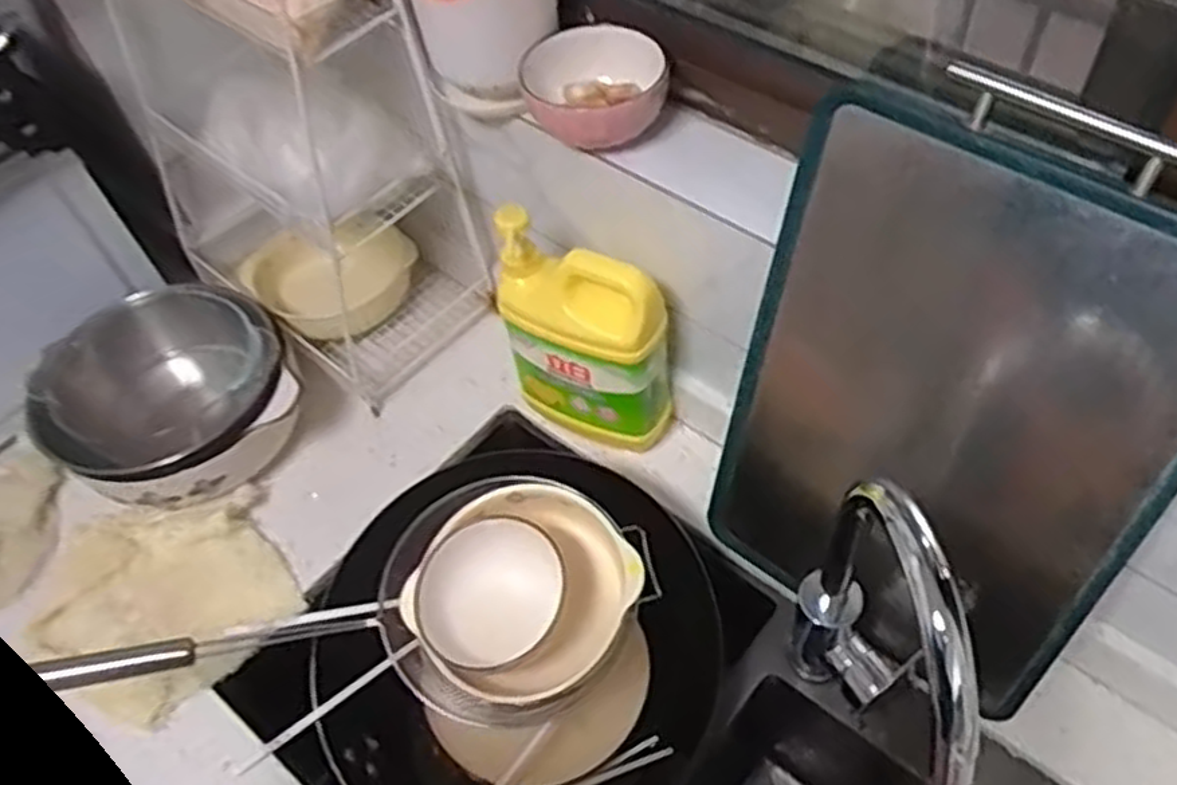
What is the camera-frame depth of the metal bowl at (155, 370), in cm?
89.1
